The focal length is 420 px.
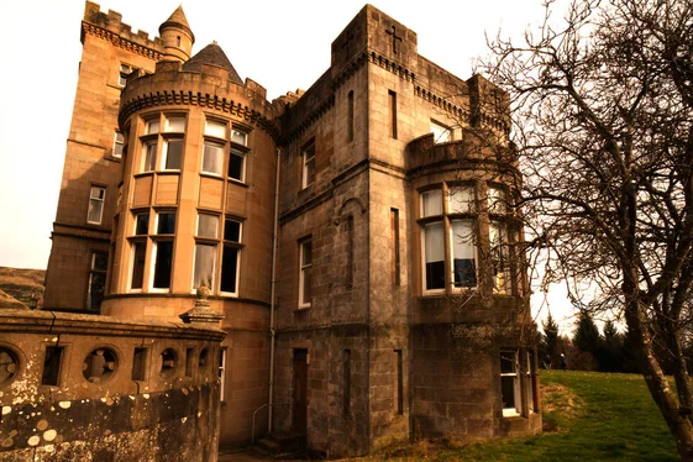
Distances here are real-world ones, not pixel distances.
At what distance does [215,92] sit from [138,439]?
40.3 feet

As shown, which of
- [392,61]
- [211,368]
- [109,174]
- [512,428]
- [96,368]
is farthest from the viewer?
[109,174]

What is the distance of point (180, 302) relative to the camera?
12.8 m

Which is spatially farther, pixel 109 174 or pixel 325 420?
pixel 109 174

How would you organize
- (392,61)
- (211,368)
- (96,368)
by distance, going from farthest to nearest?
(392,61) > (211,368) > (96,368)

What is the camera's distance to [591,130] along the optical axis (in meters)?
5.66

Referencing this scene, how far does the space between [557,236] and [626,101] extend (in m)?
2.19

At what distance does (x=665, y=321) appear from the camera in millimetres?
5395

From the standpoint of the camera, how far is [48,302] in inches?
694

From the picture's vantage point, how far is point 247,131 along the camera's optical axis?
15.5 metres

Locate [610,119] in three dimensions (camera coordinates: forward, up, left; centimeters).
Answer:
(561, 151, -357)

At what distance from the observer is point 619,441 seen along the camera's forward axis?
9.21 m

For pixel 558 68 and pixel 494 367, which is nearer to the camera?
pixel 558 68

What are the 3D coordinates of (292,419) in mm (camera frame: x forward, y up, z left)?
(13203, -5960, 1717)

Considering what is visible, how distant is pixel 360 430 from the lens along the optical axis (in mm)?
9946

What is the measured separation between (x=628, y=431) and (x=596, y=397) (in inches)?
200

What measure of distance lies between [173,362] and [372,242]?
6.29 metres

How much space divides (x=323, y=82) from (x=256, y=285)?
741cm

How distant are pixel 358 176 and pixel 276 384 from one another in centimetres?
778

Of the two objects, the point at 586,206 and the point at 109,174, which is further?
the point at 109,174

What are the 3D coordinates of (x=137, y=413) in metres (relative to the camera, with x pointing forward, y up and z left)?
(4.74, -2.06, 2.36)

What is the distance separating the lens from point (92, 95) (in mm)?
20515

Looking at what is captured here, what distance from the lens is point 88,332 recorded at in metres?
4.43
